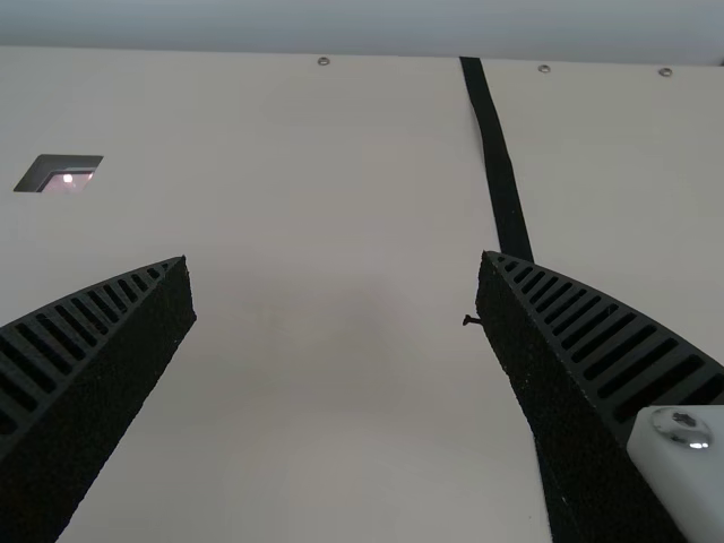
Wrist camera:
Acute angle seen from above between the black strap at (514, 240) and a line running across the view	88 deg
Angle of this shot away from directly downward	37 deg
